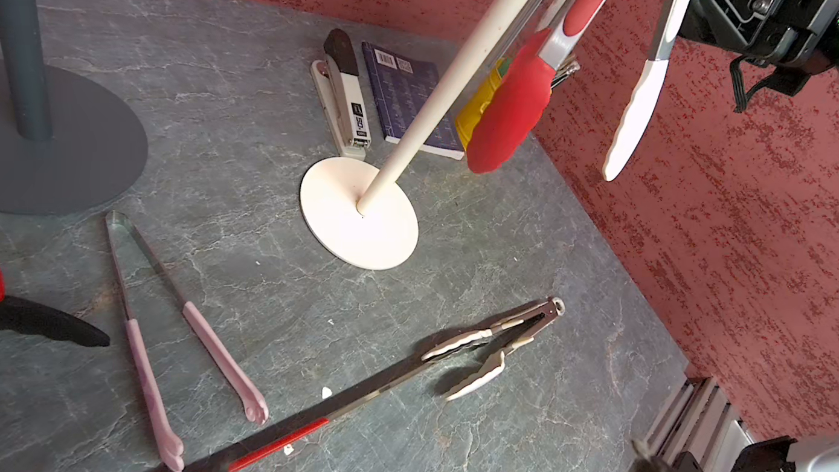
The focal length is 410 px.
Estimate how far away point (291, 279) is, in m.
0.368
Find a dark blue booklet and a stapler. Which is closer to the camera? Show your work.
Dark blue booklet: pixel (405, 80), depth ≈ 62.8 cm
Stapler: pixel (336, 72), depth ≈ 48.5 cm
Depths: 48.5 < 62.8
Closer to the camera: stapler
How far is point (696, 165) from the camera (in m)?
0.675
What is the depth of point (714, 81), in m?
0.637
